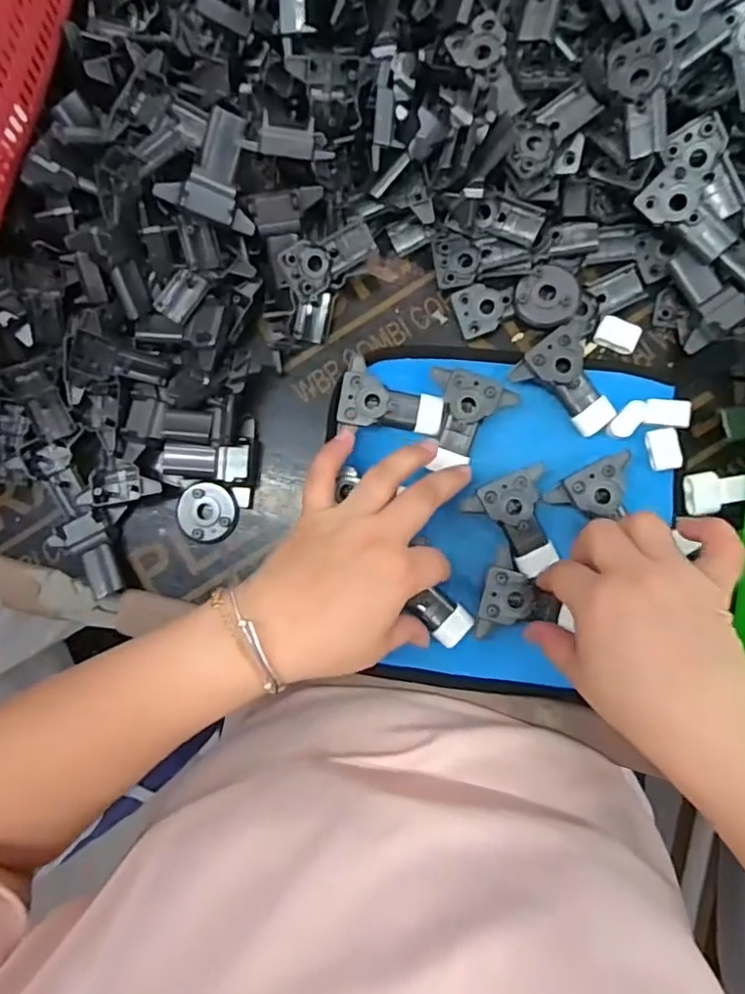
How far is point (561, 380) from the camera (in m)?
0.359
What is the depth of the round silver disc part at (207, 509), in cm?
39.8
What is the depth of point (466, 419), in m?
0.363
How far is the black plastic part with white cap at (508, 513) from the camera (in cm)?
36.5
